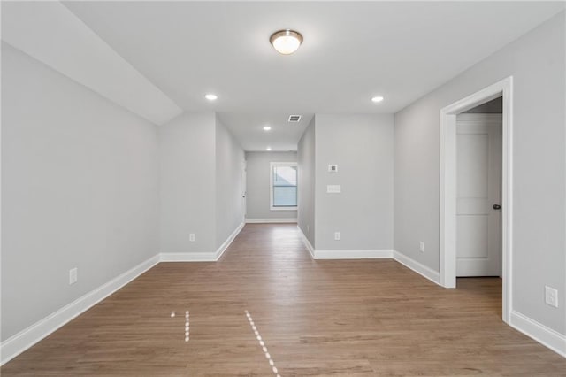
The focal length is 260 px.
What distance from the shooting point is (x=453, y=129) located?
300 centimetres

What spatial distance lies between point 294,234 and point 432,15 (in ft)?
17.7

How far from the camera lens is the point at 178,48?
223 cm

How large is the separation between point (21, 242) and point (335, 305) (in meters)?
2.64

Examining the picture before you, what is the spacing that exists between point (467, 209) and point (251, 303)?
9.70 feet

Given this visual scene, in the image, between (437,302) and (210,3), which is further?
(437,302)

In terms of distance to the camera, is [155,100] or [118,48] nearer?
[118,48]

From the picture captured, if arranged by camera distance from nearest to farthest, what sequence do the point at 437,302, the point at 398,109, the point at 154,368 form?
the point at 154,368
the point at 437,302
the point at 398,109

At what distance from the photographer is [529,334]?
200cm

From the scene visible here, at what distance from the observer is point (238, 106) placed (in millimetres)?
3861

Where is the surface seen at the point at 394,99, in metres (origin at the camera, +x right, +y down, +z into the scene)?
(1.57, -1.25, 3.58)

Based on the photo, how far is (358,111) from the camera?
4.16 m

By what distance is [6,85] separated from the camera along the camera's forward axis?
175cm

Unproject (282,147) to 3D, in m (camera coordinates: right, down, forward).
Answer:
(-0.01, -1.26, 7.83)

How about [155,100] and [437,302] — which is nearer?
[437,302]

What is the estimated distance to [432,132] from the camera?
3.25 m

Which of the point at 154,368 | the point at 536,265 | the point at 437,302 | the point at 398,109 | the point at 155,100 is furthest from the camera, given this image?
the point at 398,109

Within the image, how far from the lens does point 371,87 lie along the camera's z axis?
10.3 ft

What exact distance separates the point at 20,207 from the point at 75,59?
128 centimetres

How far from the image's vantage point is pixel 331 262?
4.09 metres

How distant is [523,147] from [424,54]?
3.74 ft

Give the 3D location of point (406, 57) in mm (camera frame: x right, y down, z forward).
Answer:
(1171, -1238, 2420)

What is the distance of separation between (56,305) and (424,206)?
4.10m
